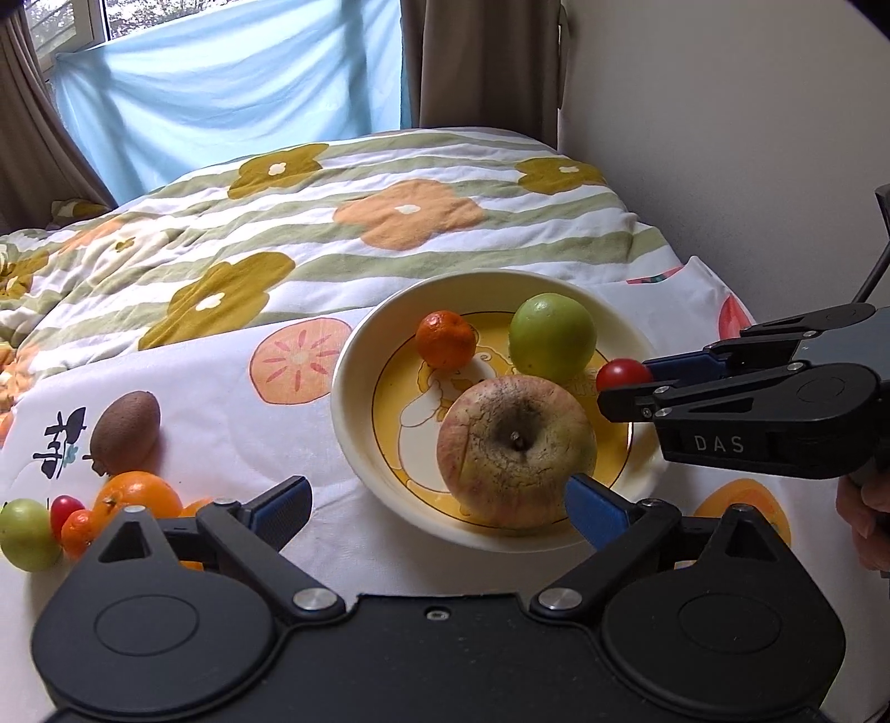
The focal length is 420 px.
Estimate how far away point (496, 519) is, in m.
0.167
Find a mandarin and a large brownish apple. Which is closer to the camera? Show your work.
Mandarin: pixel (446, 339), depth: about 24.5 cm
Large brownish apple: pixel (514, 451), depth: about 16.8 cm
Comparison: 16.8 < 24.5
Answer: large brownish apple
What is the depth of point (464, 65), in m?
1.030
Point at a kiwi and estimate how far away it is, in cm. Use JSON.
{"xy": [127, 431], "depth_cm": 21.3}
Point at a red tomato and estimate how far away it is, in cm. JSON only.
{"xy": [622, 374], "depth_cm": 19.7}
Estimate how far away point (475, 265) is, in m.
0.655
